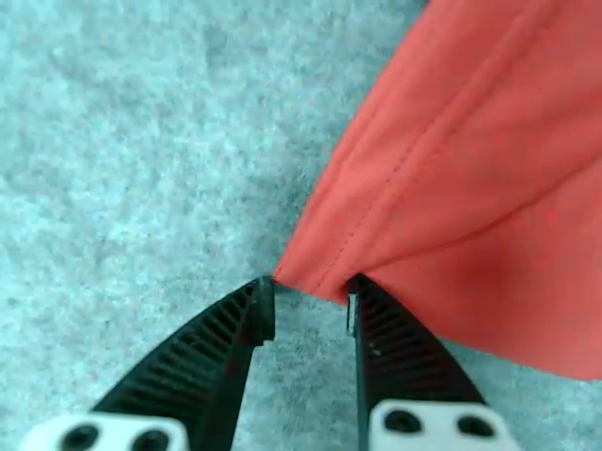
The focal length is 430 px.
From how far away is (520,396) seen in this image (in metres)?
0.15

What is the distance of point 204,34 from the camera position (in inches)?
4.36

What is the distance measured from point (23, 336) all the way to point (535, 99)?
160mm

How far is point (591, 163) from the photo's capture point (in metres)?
0.12

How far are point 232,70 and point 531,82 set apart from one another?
0.256 ft

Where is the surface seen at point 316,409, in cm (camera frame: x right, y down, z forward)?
(0.9, 6.3, 14.3)

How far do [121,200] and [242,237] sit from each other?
0.04 meters

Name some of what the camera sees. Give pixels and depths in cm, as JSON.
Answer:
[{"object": "red shirt", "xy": [470, 169], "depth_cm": 11.8}]

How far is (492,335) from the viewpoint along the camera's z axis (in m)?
0.13

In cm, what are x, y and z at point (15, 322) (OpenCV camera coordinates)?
(-8.2, 3.0, 12.8)

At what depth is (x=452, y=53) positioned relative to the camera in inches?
4.24

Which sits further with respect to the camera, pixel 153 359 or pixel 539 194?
pixel 539 194

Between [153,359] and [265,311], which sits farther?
[265,311]

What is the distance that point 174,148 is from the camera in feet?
0.39

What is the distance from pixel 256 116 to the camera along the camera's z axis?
0.384ft

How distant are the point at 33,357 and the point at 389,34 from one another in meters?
0.14

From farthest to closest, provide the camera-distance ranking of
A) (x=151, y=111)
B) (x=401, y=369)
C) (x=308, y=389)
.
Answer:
(x=308, y=389) > (x=151, y=111) > (x=401, y=369)

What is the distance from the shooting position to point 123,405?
8.2cm
